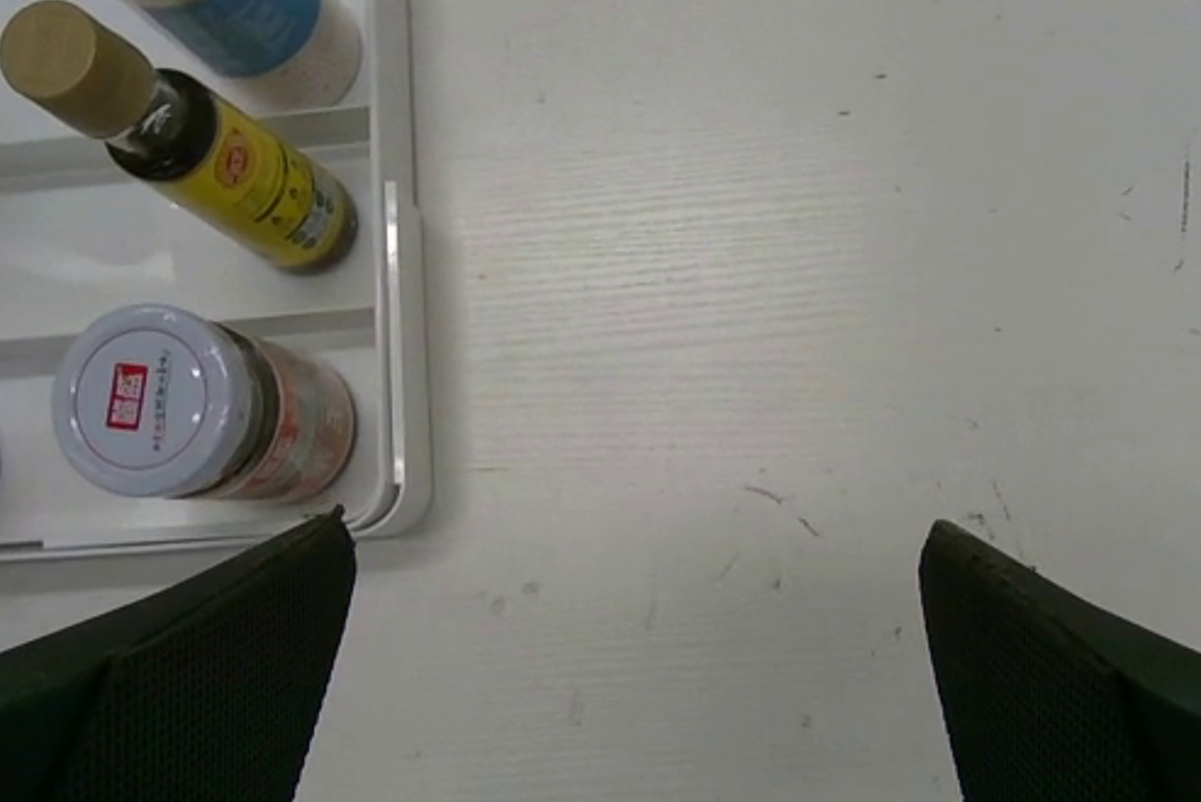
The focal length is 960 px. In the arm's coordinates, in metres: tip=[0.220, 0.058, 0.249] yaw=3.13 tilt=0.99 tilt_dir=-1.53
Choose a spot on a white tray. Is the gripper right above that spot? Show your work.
White tray: pixel (52, 240)
Going straight down, the gripper lands at: (700, 534)
Gap right in the picture ~ -0.278 m
Gap up in the picture ~ 0.122 m
Picture right, in the arm's axes = (cos(yaw), sin(yaw)) = (cos(3.13), sin(3.13)) = (-1.000, 0.012)
Picture up, in the arm's axes = (-sin(yaw), cos(yaw)) = (-0.012, -1.000)
Move = gap right * picture right + gap up * picture up = -0.278 * (-1.000, 0.012) + 0.122 * (-0.012, -1.000) = (0.277, -0.125) m
New position = tip + move = (0.220, 0.058) + (0.277, -0.125) = (0.497, -0.067) m
Length of the move = sqrt(0.277**2 + (-0.125)**2) = 0.304 m
Lined up (within 0.02 m)? 0.304 >= 0.02, so no
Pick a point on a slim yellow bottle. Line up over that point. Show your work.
Slim yellow bottle: pixel (162, 123)
Going straight down, the gripper lands at: (700, 534)
Gap right in the picture ~ -0.152 m
Gap up in the picture ~ 0.117 m
Picture right, in the arm's axes = (cos(yaw), sin(yaw)) = (cos(3.13), sin(3.13)) = (-1.000, 0.012)
Picture up, in the arm's axes = (-sin(yaw), cos(yaw)) = (-0.012, -1.000)
Move = gap right * picture right + gap up * picture up = -0.152 * (-1.000, 0.012) + 0.117 * (-0.012, -1.000) = (0.151, -0.119) m
New position = tip + move = (0.220, 0.058) + (0.151, -0.119) = (0.371, -0.061) m
Length of the move = sqrt(0.151**2 + (-0.119)**2) = 0.192 m
Lined up before moving (within 0.02 m)? 0.192 >= 0.02, so no
